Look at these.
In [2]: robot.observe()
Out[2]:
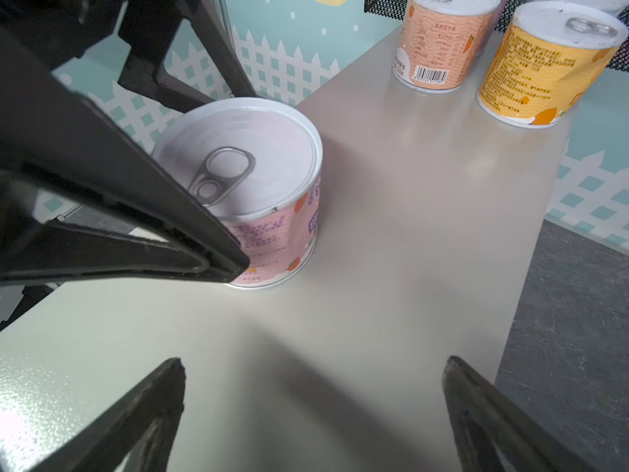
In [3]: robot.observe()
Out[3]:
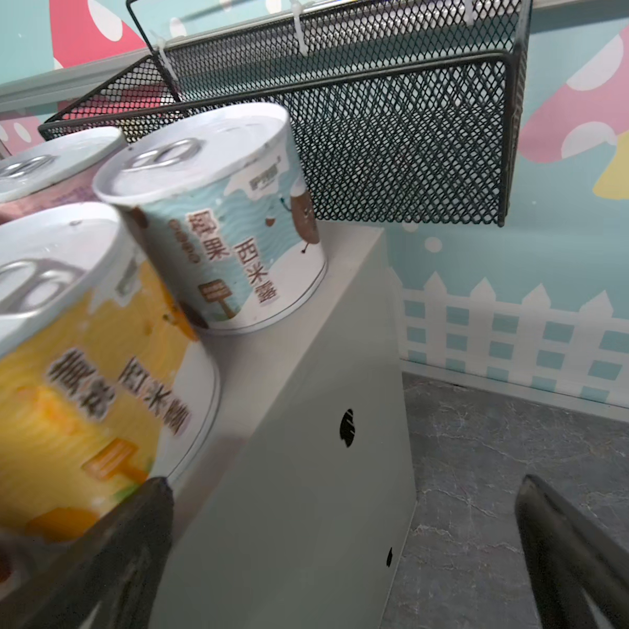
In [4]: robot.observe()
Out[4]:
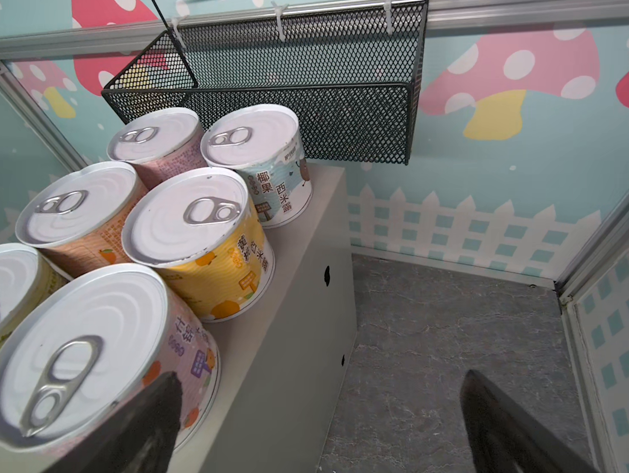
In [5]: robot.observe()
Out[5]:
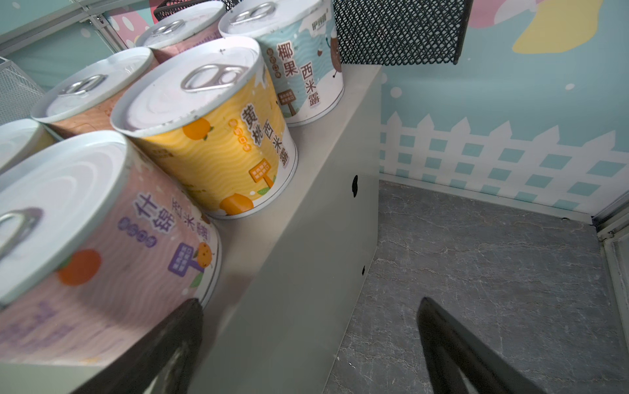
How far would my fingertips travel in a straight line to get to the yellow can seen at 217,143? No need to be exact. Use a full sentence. The distance from the fingertips to the yellow can seen at 217,143 is 3 in.
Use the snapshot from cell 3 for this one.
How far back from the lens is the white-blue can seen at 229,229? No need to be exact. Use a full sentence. The depth of the white-blue can seen at 229,229 is 5 in.
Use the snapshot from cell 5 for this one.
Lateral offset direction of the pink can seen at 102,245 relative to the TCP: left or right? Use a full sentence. Relative to the end effector, the pink can seen at 102,245 falls on the left.
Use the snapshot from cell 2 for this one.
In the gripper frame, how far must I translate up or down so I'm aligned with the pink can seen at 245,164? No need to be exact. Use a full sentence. Aligning the fingers with the pink can seen at 245,164, as seen in the wrist camera, takes a vertical move of 2 in up.
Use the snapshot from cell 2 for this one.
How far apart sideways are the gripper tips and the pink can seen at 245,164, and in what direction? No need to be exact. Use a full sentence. Measured left/right from the fingertips, the pink can seen at 245,164 sits 1 in to the left.
